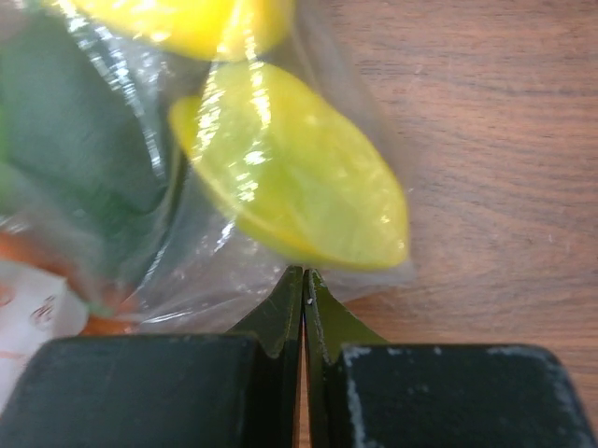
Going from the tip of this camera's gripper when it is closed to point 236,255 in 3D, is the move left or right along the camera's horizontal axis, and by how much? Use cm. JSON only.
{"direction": "left", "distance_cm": 3.0}

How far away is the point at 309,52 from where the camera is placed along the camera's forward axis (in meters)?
0.148

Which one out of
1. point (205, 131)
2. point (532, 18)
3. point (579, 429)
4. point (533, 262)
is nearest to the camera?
point (579, 429)

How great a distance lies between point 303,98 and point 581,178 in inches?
4.78

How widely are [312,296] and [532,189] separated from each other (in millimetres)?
110

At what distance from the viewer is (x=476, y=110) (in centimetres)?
14.9

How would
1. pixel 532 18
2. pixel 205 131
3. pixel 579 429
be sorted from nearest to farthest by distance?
pixel 579 429 → pixel 205 131 → pixel 532 18

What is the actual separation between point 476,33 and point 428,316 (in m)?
0.123

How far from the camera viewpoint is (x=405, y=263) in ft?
0.545

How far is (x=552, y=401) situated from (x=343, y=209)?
0.301 ft

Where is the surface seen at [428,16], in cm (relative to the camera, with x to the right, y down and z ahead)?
(4.8, -8.4, 14.2)

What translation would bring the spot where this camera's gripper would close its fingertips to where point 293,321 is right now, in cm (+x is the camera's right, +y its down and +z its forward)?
(-0.2, 0.4, -6.1)

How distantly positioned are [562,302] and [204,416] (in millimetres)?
185

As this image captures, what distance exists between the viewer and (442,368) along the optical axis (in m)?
0.032

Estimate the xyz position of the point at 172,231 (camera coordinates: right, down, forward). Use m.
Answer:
(-0.060, 0.001, 0.164)

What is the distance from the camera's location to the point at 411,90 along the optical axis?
0.492 ft

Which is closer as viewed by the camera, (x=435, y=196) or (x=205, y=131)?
(x=205, y=131)

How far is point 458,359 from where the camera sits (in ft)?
0.106

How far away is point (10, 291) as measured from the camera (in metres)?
0.118

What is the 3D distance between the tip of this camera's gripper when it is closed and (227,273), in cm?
4.0

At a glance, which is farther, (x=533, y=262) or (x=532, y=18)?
(x=533, y=262)

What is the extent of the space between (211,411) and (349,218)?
0.310 ft

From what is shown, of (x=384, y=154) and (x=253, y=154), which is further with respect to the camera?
(x=384, y=154)

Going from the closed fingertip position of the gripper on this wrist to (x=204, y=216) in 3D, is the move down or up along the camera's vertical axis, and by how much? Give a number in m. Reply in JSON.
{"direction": "up", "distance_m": 0.024}

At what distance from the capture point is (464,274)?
167 mm

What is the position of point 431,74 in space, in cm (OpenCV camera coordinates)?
(5.0, -6.3, 14.8)

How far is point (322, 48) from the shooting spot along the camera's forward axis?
0.488ft
